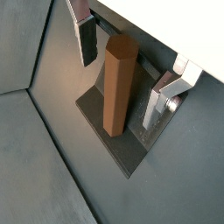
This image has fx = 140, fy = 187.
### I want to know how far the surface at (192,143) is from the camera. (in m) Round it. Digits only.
0.17

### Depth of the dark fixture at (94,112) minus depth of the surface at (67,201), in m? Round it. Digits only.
-0.05

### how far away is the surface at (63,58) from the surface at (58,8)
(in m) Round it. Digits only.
0.08

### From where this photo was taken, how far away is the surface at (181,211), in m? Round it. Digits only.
0.18

